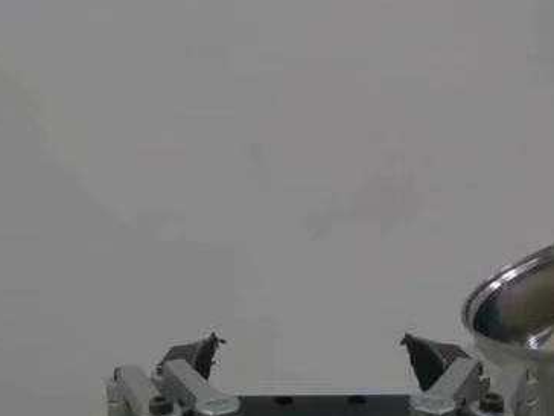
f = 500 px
Q1. Estimate the real-world distance between the point at <57, 119> and the point at <364, 92>. Use inches. Digits only.
A1. 15.3

Q2. Estimate the real-world distance between the point at <484, 80> and the point at <187, 325>. Use inches. Digits only.
A2. 19.6

Q3. Estimate the real-world distance between the point at <101, 403> and the point at <81, 102>. Use inches. Digits only.
A3. 15.5

Q4. What distance separates the point at <227, 174> from the camera in inches? Digits only.
A4. 25.4

